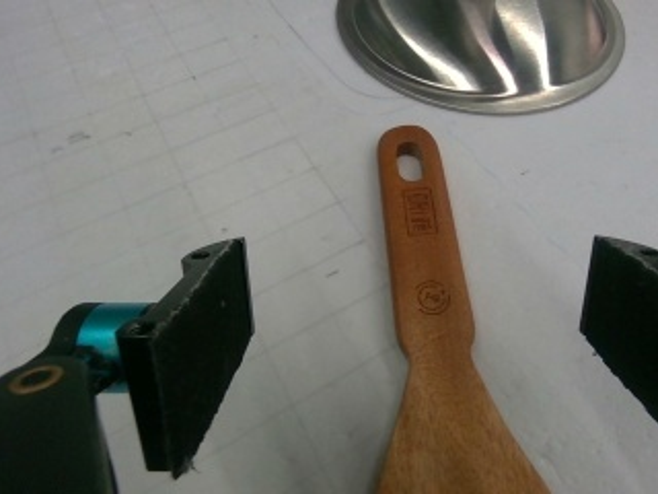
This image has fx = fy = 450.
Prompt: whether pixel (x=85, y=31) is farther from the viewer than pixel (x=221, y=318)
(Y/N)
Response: Y.

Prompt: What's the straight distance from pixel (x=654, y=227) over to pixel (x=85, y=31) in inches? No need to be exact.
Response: Best guess: 11 inches.

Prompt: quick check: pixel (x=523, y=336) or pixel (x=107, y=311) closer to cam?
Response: Should be pixel (x=107, y=311).

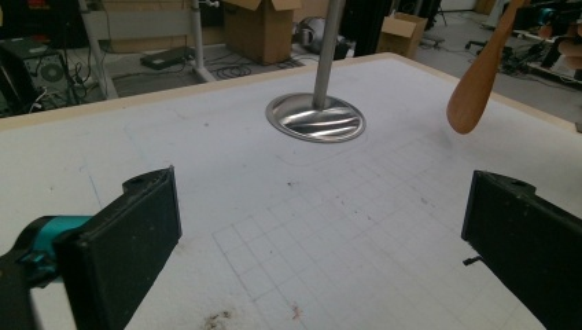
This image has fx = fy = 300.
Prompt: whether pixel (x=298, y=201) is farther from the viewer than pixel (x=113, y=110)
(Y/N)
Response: N.

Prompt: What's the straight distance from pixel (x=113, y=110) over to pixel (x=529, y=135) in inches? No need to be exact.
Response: Best guess: 25 inches.

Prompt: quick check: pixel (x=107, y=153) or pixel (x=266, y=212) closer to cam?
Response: Should be pixel (x=266, y=212).

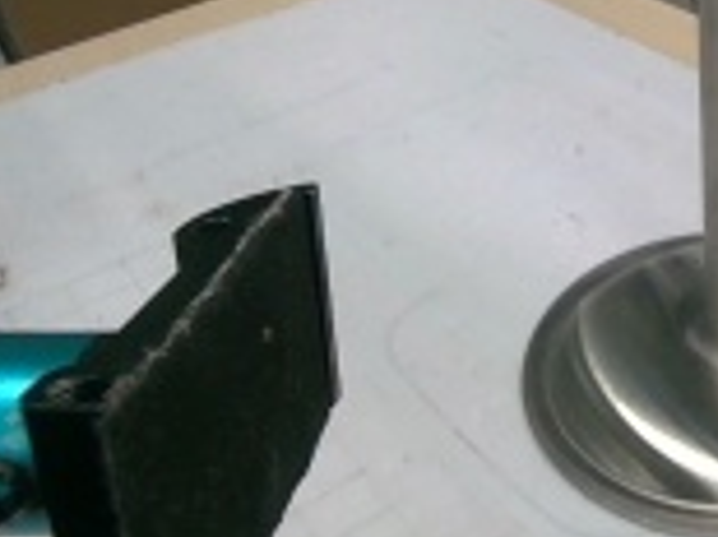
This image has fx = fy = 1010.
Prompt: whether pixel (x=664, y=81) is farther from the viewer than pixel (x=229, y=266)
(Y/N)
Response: Y.

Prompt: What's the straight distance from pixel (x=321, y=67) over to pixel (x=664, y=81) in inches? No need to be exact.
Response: Best guess: 8 inches.

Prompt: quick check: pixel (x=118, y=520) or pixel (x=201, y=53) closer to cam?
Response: Should be pixel (x=118, y=520).

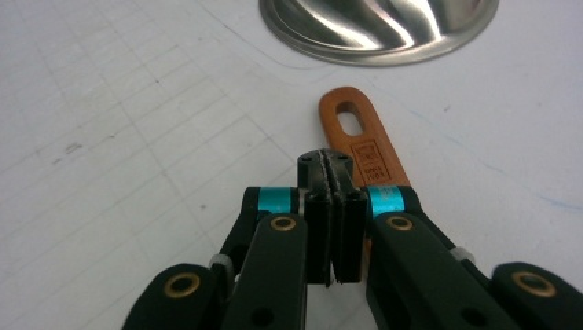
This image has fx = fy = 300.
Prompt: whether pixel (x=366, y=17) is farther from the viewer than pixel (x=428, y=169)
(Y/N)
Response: Y.

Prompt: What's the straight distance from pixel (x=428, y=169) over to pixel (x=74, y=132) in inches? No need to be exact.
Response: Best guess: 7 inches.

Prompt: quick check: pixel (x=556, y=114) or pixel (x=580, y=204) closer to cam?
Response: Should be pixel (x=580, y=204).

